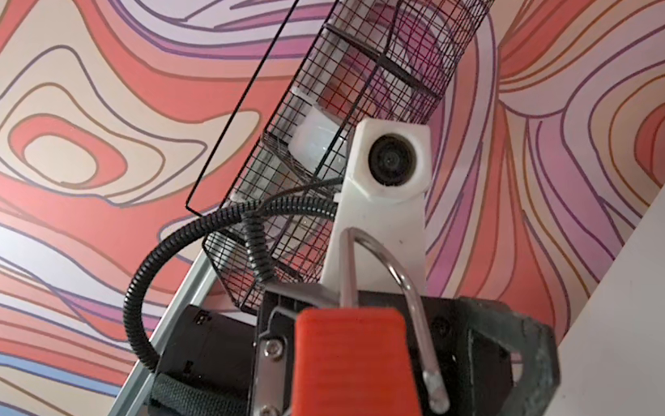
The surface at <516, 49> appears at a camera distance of 0.605 m.
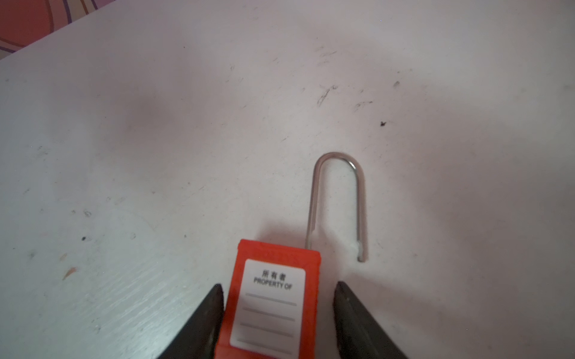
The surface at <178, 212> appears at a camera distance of 0.129 m.
